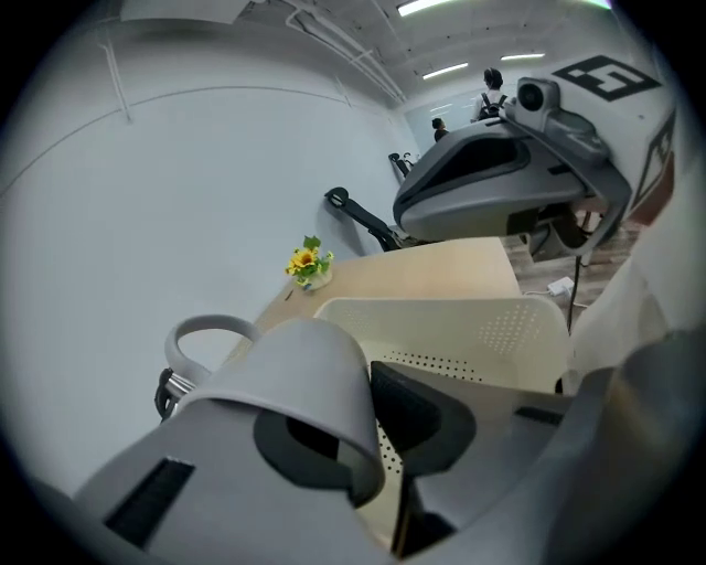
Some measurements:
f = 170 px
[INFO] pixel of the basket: (475, 320)
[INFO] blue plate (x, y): can't see any blue plate
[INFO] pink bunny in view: no
